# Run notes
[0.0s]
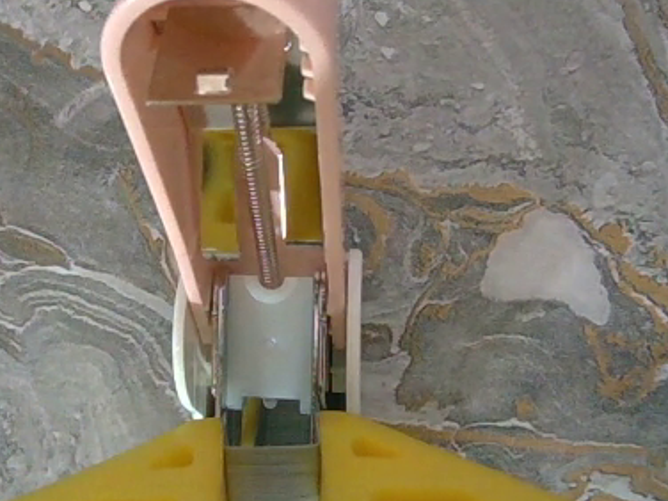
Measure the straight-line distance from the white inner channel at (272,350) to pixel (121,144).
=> 2.1 inches
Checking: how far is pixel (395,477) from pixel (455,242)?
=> 2.2 inches
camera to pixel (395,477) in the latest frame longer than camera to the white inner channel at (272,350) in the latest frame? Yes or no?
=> No
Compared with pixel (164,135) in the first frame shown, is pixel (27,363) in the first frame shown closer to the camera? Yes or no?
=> No
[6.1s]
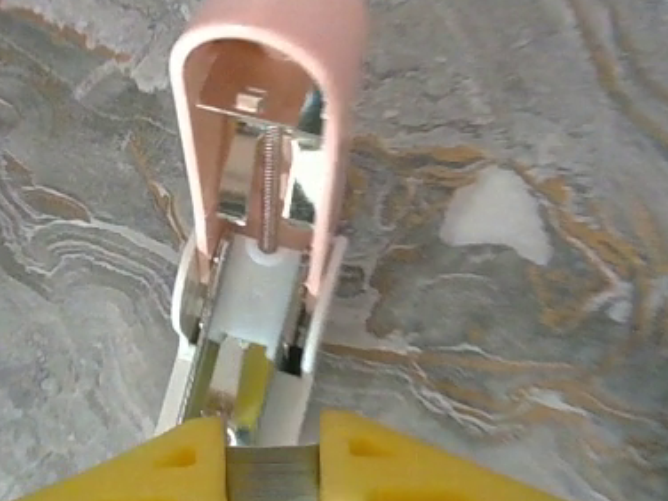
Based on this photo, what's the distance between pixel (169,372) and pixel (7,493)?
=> 1.7 inches
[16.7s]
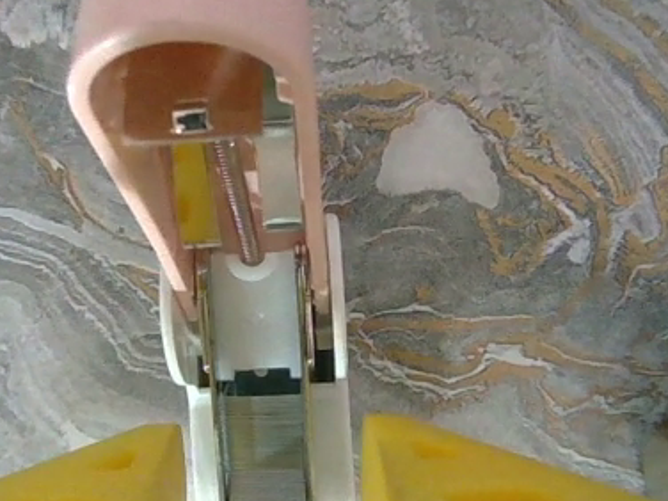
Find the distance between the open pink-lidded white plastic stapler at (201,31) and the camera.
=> 2.0 inches
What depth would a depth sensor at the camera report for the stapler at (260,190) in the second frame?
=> 4.6 inches
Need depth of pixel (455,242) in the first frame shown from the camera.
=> 4.9 inches
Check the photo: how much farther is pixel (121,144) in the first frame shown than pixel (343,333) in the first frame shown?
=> 0.9 inches
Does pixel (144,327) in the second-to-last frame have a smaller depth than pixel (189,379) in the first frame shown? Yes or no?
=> No
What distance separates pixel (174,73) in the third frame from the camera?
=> 2.4 inches
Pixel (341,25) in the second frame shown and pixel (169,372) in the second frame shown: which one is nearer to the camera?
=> Pixel (341,25) in the second frame shown
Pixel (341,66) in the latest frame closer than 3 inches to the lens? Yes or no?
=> No
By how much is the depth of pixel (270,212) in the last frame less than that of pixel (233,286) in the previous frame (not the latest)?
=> 1.6 inches
